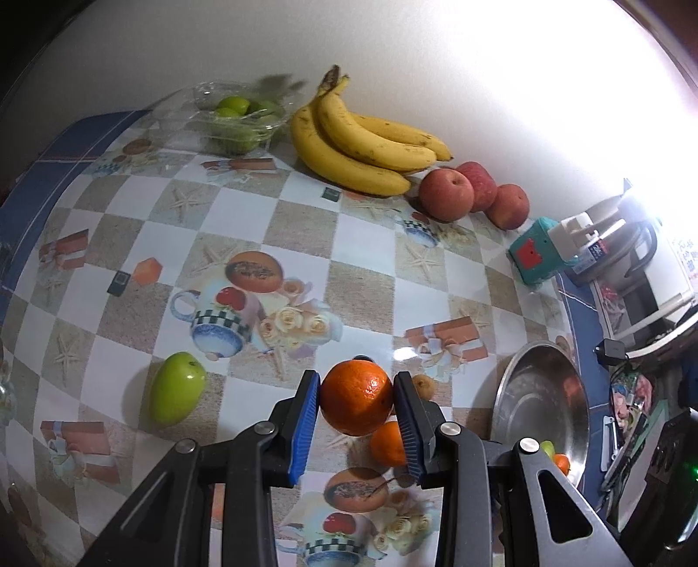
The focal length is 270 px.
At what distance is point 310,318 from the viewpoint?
0.730ft

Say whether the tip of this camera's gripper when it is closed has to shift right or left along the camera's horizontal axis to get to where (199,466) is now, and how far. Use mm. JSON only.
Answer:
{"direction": "left", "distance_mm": 44}

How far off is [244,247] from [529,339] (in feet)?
1.175

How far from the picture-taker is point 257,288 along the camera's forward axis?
218 mm

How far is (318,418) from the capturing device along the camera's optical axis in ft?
0.627

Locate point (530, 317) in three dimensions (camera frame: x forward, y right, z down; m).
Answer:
(0.323, 0.254, 0.015)

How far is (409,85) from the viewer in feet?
0.931

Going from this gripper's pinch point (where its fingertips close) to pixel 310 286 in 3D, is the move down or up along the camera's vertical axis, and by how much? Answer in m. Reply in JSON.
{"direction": "up", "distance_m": 0.053}

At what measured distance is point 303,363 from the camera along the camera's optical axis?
20.6cm

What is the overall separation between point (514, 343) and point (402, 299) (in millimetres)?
165

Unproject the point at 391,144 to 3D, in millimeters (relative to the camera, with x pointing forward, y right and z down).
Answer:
(269, 45, -191)

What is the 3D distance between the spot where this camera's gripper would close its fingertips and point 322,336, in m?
0.092

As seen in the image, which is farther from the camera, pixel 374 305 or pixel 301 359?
pixel 374 305

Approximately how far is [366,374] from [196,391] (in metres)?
0.118

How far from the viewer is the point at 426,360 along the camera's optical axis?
0.792ft

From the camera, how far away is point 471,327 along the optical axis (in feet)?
0.902

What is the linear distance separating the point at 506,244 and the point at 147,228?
488 millimetres

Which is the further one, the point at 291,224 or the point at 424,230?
the point at 424,230

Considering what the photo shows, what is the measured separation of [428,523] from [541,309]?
338mm

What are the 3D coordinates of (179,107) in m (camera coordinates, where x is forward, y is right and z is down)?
(0.233, -0.240, -0.276)

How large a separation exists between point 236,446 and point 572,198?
2.202ft

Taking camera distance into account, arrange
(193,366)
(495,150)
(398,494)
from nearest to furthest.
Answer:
(193,366) < (398,494) < (495,150)

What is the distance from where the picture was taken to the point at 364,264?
0.261 m

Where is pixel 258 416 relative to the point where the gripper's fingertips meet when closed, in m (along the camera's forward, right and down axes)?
(0.047, -0.070, 0.046)

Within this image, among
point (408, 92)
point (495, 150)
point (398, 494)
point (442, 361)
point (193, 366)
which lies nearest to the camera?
point (193, 366)

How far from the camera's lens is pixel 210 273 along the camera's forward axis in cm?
20.8

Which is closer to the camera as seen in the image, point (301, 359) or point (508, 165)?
point (301, 359)
